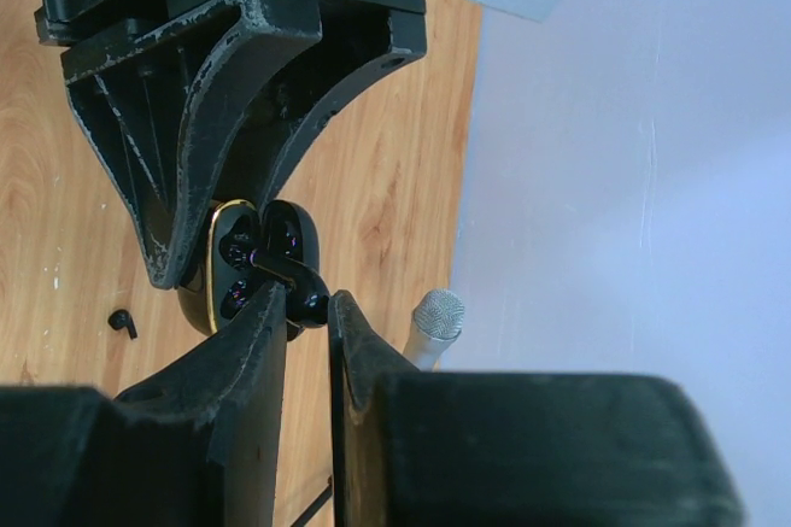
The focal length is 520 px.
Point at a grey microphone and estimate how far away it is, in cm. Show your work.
Position in the image: (437, 316)
Edge pixels: (413, 311), (451, 343)
Size in pixels = √((451 − 413)² + (343 − 311)²) = 50 px
Real size ≈ 4.6 cm
Distance = focal length × real size ÷ size in pixels = 520 × 4.6 ÷ 50 = 47.8 cm
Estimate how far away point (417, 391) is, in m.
0.034
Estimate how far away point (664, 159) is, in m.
0.541
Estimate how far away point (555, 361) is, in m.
0.602
